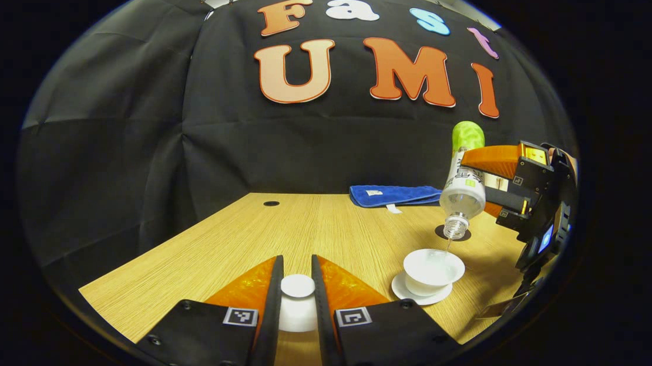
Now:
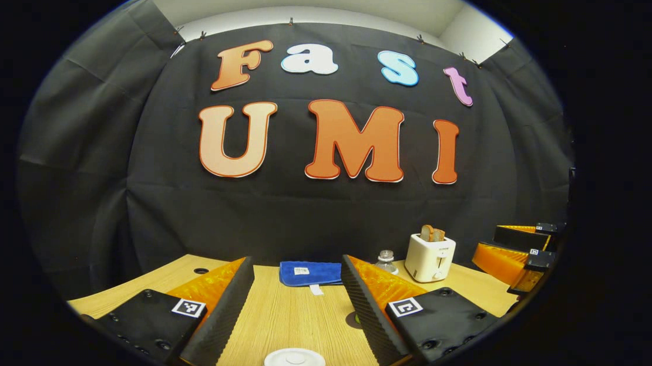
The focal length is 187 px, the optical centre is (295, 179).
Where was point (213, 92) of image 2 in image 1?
[264, 37]
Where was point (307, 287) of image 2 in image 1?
[384, 207]
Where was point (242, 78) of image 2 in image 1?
[291, 24]
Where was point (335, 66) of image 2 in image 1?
[376, 15]
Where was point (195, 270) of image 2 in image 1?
[264, 204]
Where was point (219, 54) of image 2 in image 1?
[260, 10]
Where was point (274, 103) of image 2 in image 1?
[330, 40]
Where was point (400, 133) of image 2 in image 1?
[446, 68]
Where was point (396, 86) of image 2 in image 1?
[433, 34]
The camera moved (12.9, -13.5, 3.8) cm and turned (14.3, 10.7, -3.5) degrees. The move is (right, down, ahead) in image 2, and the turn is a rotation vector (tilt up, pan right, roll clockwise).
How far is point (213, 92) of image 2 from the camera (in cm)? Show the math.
Same point in image 1: (264, 37)
Lens distortion: too large to triangulate
Depth ≈ 65.5 cm
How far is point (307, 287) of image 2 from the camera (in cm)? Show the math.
Same point in image 1: (384, 207)
Lens distortion: too large to triangulate
Depth ≈ 50.2 cm
